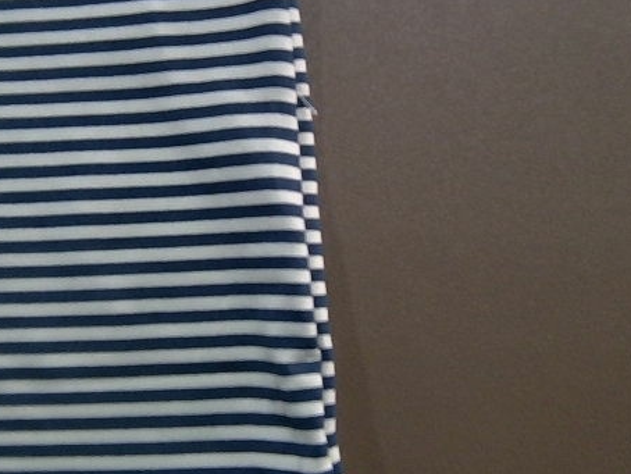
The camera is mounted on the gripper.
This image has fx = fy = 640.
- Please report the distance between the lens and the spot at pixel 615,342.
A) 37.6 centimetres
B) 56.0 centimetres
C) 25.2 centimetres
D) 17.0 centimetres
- D
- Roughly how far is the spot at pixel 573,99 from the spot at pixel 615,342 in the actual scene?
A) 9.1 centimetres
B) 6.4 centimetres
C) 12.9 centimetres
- B
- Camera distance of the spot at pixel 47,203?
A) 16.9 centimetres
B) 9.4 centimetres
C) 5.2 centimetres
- A
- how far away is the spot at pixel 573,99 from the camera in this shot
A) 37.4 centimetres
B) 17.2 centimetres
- B
